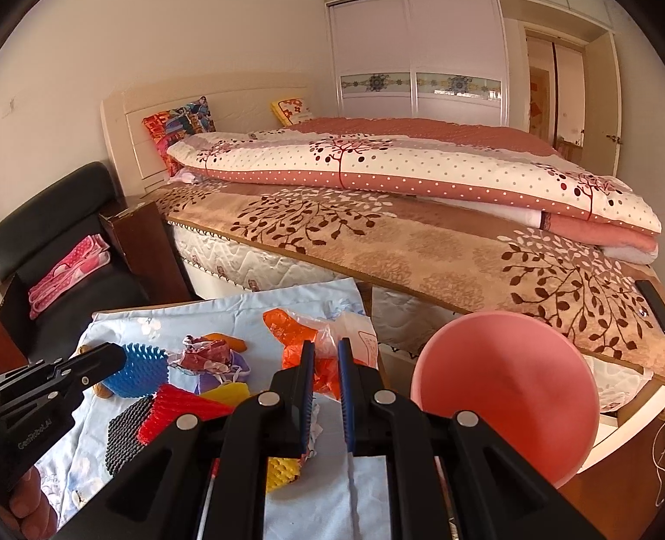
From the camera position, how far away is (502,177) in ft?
1.47

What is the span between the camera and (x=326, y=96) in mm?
2304

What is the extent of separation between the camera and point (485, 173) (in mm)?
468

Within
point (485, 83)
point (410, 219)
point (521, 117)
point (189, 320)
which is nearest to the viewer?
point (189, 320)

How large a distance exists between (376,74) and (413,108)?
0.54m

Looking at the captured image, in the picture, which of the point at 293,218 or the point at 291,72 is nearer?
the point at 293,218

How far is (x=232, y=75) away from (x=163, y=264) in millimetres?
1390

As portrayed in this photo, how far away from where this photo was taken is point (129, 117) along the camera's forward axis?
0.91 metres

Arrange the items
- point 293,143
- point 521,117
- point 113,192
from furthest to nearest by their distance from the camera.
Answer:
1. point 521,117
2. point 113,192
3. point 293,143

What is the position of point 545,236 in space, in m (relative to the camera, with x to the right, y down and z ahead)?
(0.461, -0.079, 0.440)

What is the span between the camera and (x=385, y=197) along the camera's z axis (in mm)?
637

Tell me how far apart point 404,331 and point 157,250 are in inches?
33.25

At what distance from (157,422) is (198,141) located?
4.111ft

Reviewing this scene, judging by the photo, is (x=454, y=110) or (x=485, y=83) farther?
(x=454, y=110)

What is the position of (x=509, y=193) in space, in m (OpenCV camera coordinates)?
(0.368, -0.163, 0.451)

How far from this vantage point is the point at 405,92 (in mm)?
2101

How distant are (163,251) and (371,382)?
971mm

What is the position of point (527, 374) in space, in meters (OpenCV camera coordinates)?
(0.268, 0.139, 0.272)

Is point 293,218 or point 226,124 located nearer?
point 293,218

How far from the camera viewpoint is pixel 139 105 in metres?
0.93

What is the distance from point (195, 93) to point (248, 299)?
5.038ft

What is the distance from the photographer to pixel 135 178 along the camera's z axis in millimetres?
1064

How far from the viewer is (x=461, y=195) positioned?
520mm
